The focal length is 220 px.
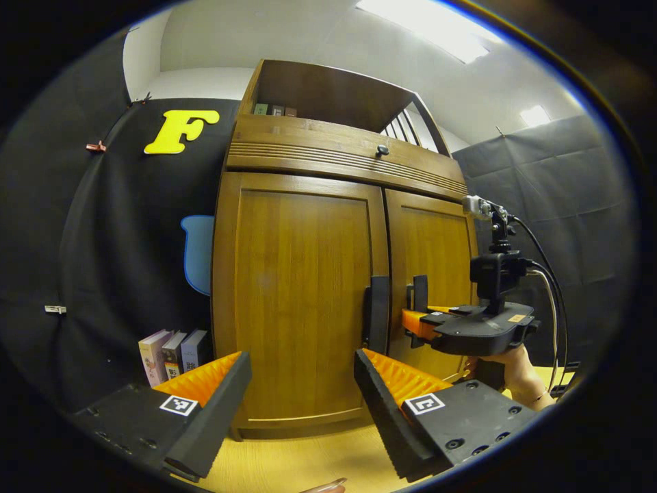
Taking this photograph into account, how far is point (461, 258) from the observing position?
1.482 ft

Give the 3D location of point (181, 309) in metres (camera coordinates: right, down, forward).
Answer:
(-0.495, 0.249, 0.594)

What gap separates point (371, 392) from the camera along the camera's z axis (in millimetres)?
97

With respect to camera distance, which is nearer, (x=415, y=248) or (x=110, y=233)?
(x=415, y=248)

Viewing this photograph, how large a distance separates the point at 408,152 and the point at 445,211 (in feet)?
0.581

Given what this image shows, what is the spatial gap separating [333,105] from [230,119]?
47.8 cm

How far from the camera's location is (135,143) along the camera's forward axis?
0.555 meters

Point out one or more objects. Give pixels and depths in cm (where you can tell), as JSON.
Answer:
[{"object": "wooden shoe cabinet", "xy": [302, 274], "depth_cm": 33.0}, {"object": "light wooden tabletop", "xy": [289, 466]}, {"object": "small knob", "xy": [382, 148], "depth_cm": 40.2}]

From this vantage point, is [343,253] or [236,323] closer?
[236,323]

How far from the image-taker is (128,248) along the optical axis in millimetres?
526

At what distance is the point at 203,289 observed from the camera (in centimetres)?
64.6

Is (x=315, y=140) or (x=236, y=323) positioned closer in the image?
(x=236, y=323)

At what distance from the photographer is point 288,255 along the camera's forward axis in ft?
1.072

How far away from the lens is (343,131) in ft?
1.344

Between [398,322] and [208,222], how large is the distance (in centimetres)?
68.9

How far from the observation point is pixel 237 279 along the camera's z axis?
0.955 feet

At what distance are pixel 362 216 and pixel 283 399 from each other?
396mm

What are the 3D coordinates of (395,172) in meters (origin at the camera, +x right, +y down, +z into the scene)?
(0.144, -0.175, 0.423)
